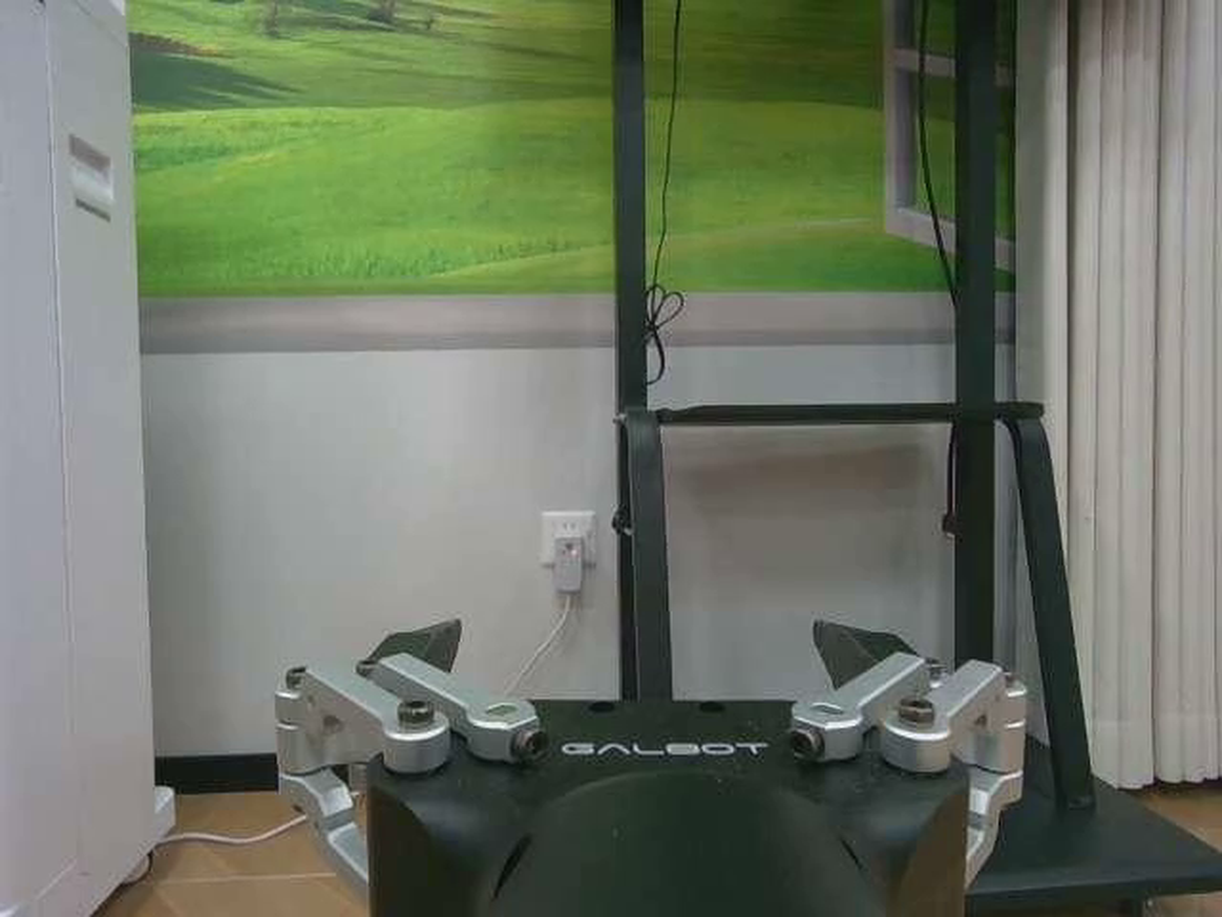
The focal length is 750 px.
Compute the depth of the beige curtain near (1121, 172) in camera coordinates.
about 107.0 centimeters
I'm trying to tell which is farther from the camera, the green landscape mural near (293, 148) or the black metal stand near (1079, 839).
the green landscape mural
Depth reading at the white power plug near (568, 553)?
about 115.8 centimeters
